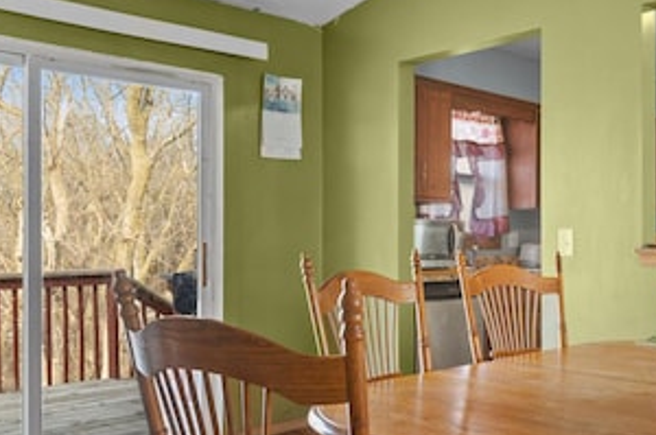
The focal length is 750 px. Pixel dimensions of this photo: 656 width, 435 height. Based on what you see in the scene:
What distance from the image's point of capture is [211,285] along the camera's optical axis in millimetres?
4137

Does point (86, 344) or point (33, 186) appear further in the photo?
point (86, 344)

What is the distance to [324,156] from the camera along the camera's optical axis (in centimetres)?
463

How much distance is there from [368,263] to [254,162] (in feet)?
2.86

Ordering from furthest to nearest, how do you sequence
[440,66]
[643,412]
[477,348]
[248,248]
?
1. [440,66]
2. [248,248]
3. [477,348]
4. [643,412]

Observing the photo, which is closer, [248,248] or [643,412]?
[643,412]

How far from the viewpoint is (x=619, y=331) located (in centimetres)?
309

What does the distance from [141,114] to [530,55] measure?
313 cm

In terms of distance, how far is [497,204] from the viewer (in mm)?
5799

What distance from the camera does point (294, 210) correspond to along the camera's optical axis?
4472 mm

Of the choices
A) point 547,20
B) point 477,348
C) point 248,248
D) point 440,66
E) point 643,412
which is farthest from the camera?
point 440,66

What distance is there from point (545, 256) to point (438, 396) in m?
1.89

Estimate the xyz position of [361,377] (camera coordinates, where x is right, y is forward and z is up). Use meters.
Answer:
(0.04, 0.90, -0.19)

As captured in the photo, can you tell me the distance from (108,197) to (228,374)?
3.10 m

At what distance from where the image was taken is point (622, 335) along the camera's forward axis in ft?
10.1

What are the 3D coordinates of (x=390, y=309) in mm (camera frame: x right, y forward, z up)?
(247, 2878, -358)

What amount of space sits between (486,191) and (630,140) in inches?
104

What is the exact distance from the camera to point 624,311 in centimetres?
308

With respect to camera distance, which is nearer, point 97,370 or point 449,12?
point 449,12

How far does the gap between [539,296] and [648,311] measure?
76cm

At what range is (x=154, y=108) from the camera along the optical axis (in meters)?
4.03

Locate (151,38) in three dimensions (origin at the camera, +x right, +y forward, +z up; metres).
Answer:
(-0.87, 3.86, 0.90)

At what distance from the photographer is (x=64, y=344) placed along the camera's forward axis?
4723 mm
